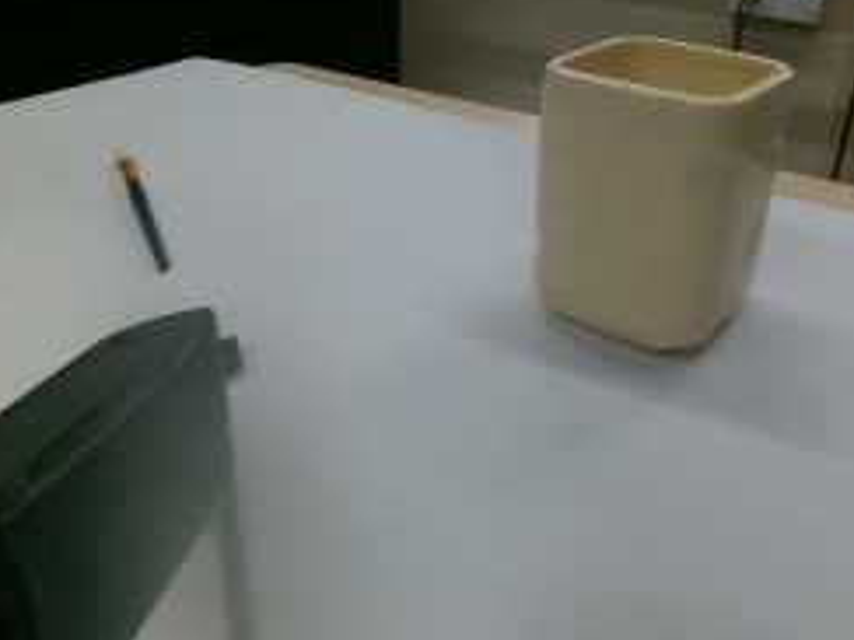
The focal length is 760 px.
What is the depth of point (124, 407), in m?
0.068
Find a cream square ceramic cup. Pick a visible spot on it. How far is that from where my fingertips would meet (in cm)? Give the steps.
Where the fingertips would meet: pixel (590, 339), depth ~ 11.2 cm
Cream square ceramic cup: pixel (663, 110), depth ~ 26.3 cm
Forward = object depth - fingertip depth = 26.3 - 11.2 = 15.1 cm
Right of the fingertips ~ 3.8 cm
Down from the fingertips ~ -6.8 cm
Distance = sqrt(forward**2 + right**2 + down**2) = sqrt(15.1**2 + 3.8**2 + (-6.8)**2) = 17.0 cm
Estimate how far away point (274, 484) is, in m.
0.246
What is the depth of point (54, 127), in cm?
53.1
